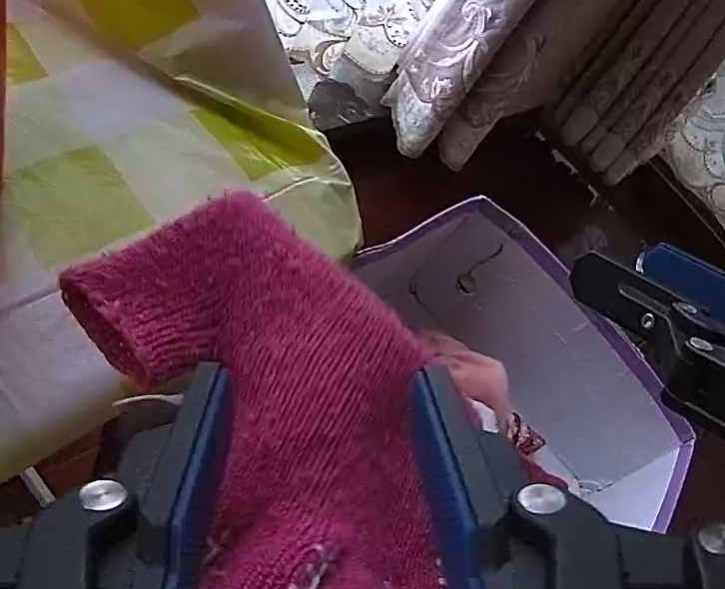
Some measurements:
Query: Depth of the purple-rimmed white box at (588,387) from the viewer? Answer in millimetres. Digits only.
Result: 440
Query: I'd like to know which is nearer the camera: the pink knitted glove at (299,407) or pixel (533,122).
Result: pink knitted glove at (299,407)
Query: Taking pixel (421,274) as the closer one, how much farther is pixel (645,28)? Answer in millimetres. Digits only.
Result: 909
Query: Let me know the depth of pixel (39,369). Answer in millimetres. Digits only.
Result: 200
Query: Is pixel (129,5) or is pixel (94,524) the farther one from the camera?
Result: pixel (129,5)
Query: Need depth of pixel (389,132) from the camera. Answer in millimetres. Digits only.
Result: 1346
